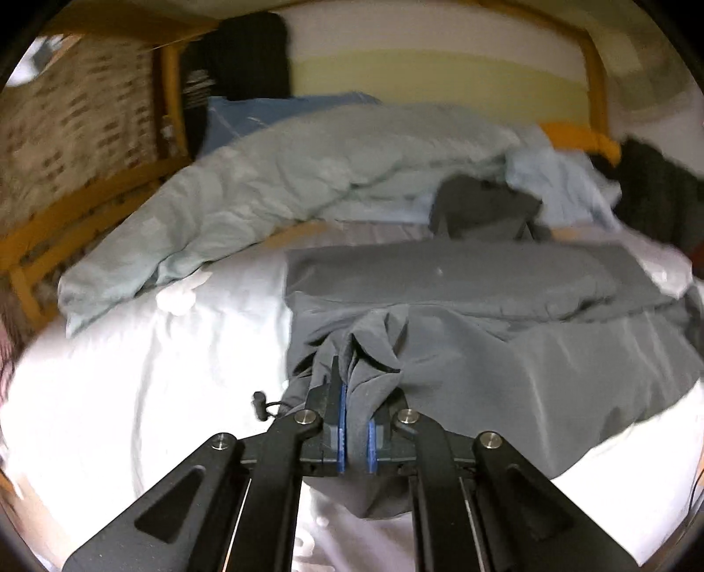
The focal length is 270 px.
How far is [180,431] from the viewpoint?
170 mm

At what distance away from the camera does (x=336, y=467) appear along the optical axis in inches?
2.47

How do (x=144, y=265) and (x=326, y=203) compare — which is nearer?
(x=144, y=265)

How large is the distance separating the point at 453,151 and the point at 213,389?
72.6cm

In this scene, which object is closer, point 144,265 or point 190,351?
point 190,351

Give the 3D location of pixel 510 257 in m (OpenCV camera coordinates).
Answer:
(0.208, -0.047, 0.305)

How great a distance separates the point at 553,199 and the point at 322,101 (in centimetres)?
81.0

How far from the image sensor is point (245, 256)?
18.29 inches

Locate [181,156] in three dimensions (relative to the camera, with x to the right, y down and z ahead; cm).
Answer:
(-73.4, -59.6, 89.5)

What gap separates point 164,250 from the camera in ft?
1.387

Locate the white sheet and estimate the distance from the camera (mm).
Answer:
(132,374), 217 mm

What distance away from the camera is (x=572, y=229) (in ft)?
1.507

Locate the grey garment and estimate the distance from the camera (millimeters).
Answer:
[483,291], 279 millimeters

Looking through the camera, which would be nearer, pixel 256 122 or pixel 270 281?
pixel 270 281

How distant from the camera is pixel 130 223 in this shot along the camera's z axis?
1.398ft

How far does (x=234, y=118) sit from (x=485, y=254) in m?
0.965

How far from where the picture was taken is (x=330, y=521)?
0.119 meters

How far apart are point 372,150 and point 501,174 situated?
1.304ft

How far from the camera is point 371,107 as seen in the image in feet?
2.197
